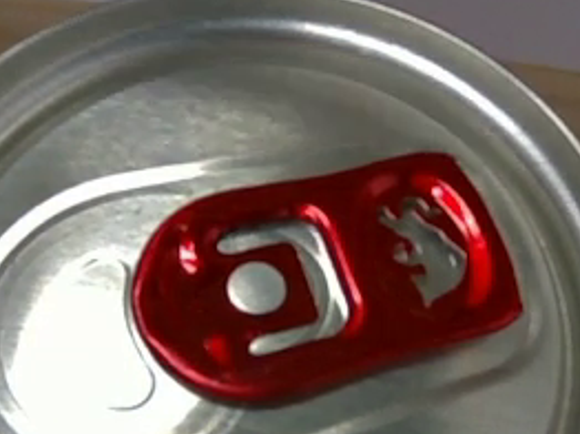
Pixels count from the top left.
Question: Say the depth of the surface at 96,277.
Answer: Around 8.7 cm.

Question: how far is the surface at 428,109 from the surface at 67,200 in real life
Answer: Around 4.0 cm.

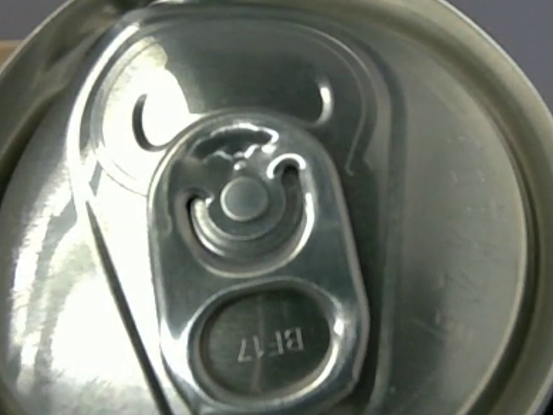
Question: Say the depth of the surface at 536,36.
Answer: Around 39.3 cm.

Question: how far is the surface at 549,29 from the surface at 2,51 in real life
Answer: Around 36.4 cm.

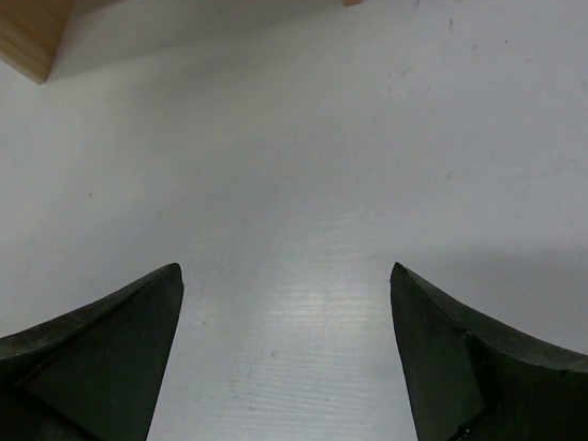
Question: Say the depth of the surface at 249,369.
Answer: Around 27.8 cm.

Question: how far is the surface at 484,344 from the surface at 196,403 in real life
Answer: Around 25.1 cm.

